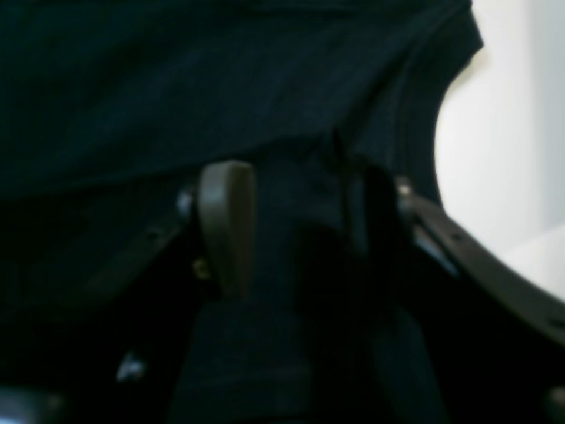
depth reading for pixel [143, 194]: 15.4 centimeters
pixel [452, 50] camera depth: 16.1 centimeters
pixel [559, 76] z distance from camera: 16.9 centimeters
